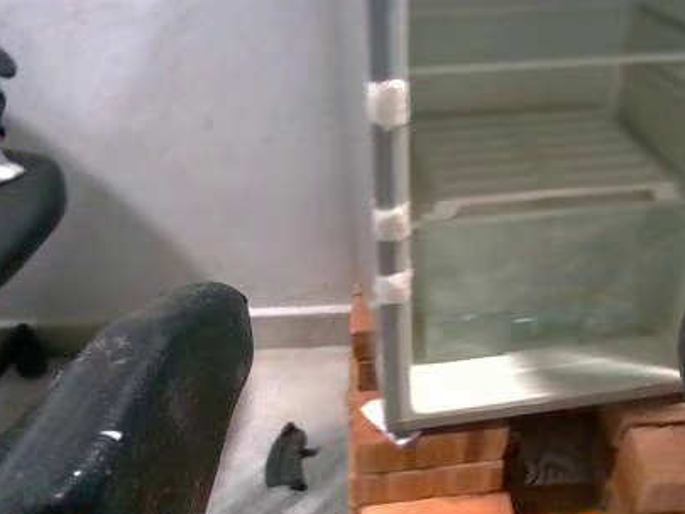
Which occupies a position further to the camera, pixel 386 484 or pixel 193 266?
pixel 193 266

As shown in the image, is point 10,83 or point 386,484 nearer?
point 386,484

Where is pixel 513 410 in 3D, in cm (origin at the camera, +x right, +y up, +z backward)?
(21.8, -19.7, -85.9)

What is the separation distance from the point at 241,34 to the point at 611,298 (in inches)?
25.42

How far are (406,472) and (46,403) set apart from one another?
0.896m

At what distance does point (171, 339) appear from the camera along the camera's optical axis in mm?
78

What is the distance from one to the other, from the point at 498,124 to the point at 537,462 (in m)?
0.525

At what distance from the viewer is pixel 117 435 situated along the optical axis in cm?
6.5

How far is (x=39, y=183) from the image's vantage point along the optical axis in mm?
937

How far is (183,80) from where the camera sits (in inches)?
41.92

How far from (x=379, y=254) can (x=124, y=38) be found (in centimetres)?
56.7

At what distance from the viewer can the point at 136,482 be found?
6.6 cm

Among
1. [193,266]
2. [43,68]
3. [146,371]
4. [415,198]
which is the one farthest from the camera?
[193,266]

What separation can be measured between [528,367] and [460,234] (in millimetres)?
220

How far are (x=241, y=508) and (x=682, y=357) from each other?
102.3 cm

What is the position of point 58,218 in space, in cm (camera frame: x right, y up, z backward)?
(-36.8, 4.9, -94.4)

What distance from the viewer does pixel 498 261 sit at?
848 mm

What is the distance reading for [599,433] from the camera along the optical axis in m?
0.971

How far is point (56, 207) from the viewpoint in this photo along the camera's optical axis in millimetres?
945

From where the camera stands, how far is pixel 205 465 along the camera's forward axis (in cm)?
8.4

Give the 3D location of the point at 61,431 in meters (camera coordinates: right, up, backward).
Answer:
(-0.025, -0.016, -0.065)

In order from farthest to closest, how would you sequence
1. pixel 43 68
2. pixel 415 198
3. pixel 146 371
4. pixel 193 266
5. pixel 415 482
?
1. pixel 193 266
2. pixel 43 68
3. pixel 415 482
4. pixel 415 198
5. pixel 146 371
